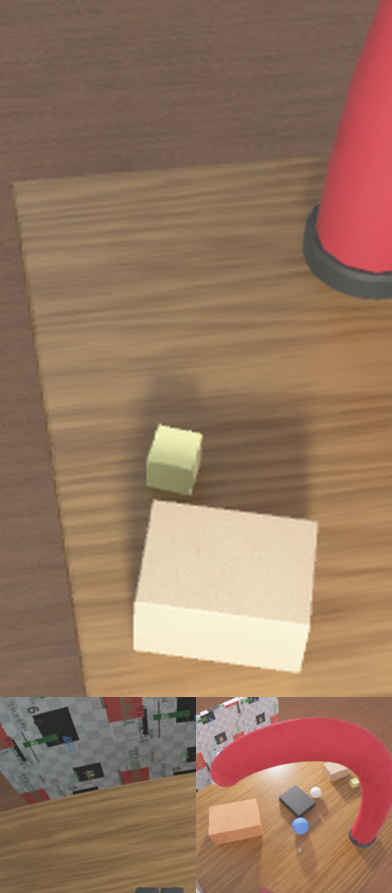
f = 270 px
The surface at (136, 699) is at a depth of 408 millimeters.
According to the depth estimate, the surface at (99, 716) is 435 millimeters from the camera.
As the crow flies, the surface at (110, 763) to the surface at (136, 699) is 164 millimeters.
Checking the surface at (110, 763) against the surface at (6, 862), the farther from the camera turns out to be the surface at (110, 763).
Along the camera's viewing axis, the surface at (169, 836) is 257 millimeters out.
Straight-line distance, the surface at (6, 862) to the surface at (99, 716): 269 millimeters.
